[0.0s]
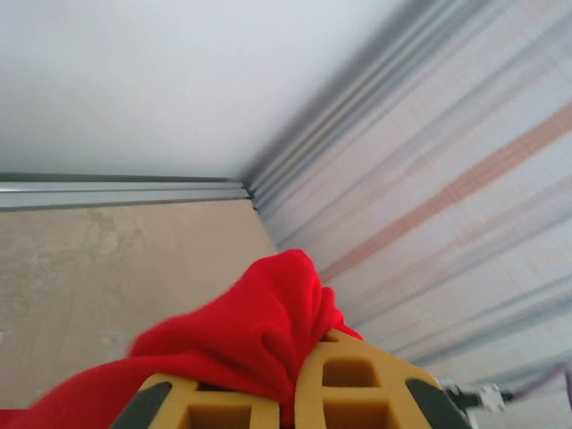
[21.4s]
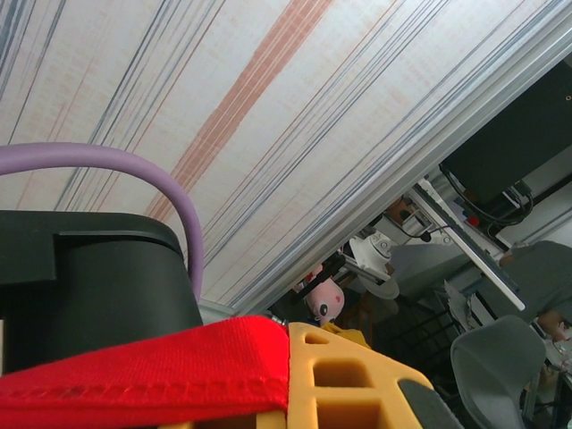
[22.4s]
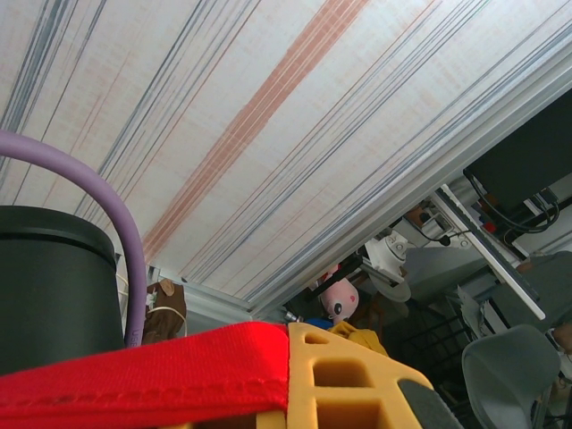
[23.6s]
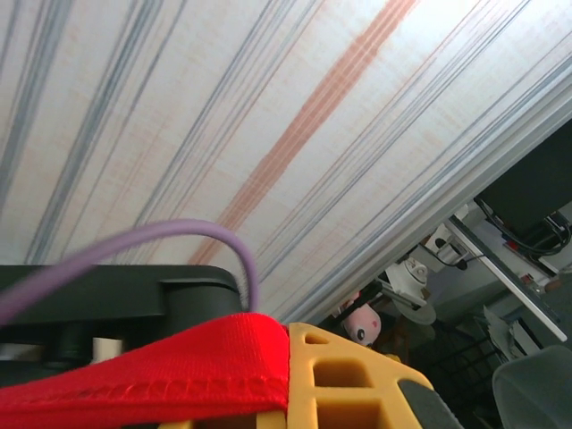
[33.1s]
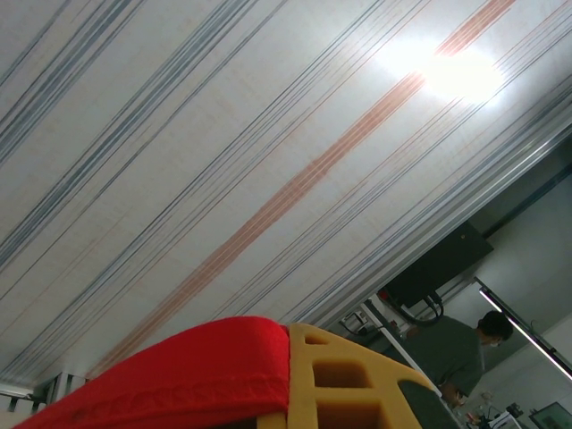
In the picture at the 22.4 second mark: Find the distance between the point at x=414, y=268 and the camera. 3.030 meters or so.
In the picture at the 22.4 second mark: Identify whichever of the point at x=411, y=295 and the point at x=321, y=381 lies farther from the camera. Looks like the point at x=411, y=295.
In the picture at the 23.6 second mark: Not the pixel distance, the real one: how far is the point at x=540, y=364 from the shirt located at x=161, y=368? I get 1.661 meters.
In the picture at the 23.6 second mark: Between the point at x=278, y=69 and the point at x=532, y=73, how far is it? 0.331 meters or so.
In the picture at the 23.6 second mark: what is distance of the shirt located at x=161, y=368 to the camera The camera is 0.063 meters from the shirt located at x=161, y=368.
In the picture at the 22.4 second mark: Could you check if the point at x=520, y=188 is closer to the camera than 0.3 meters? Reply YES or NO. NO
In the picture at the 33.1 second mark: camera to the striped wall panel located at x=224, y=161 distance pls Looks like 0.450 meters.
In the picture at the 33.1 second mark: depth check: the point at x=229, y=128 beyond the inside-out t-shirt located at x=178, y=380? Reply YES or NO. YES
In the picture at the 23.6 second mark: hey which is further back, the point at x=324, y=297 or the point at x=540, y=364 It would be the point at x=540, y=364.
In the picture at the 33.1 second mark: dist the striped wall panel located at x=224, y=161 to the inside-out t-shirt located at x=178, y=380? 0.405 meters or so.
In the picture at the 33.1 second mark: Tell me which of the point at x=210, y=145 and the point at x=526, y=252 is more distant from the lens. the point at x=526, y=252
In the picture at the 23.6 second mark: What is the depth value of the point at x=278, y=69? Roughly 0.418 meters.
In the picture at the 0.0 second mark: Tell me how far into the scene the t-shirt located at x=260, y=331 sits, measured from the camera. I'd say 0.068 meters.
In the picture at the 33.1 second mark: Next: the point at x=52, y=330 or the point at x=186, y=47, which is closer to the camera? The point at x=186, y=47, by the look of it.
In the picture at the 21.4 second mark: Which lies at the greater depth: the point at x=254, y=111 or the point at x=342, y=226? The point at x=342, y=226, by depth.
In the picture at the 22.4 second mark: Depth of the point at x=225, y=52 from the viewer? Maybe 0.388 meters.
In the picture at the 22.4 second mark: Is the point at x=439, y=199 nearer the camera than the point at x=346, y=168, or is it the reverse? The point at x=346, y=168, I think.
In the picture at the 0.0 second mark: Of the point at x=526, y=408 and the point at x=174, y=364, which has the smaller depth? It looks like the point at x=174, y=364 is nearer.
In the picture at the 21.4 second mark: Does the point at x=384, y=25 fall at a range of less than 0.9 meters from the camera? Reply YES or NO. YES
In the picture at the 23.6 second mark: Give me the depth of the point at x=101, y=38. Around 0.381 meters.
